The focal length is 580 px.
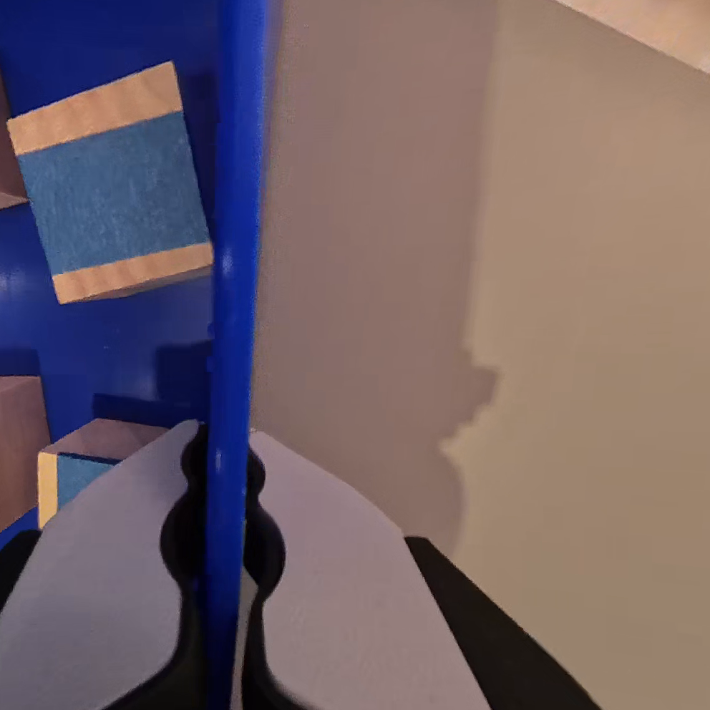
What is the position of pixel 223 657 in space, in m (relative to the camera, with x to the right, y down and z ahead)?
(-0.021, 0.050, 0.085)

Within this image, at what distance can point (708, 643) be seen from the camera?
0.630 feet

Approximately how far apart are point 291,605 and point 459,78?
0.141 meters

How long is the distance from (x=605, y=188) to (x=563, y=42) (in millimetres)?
35

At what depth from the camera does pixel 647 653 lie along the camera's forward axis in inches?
7.56

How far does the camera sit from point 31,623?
0.208ft

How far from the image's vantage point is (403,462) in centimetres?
18.2

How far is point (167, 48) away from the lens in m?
0.154

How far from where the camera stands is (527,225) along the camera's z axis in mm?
176

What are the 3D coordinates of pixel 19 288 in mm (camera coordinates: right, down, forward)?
(-98, -19, 159)

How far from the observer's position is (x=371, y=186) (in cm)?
17.3

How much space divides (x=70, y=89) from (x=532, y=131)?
11.7 cm

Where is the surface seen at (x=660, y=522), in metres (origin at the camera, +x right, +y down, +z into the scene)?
(0.087, 0.053, 0.187)

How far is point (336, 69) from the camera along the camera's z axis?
0.169 meters

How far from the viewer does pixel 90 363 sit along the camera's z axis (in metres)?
0.162
